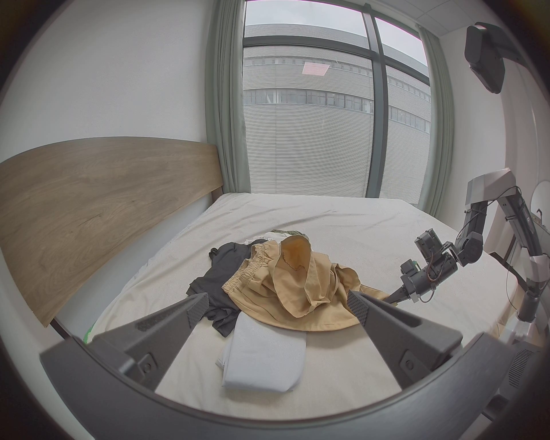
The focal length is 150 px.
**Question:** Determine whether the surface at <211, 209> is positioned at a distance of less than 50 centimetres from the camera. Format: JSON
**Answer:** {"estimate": false}

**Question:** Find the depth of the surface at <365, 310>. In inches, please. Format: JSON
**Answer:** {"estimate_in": 2.8}

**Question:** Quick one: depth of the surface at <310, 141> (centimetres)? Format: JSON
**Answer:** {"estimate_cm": 137.4}

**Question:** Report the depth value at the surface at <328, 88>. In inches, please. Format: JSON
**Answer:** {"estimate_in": 44.9}

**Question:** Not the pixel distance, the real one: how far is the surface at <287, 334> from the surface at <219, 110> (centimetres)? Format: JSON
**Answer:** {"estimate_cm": 155.7}

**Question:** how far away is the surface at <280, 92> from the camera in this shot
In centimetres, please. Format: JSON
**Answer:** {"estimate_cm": 118.9}

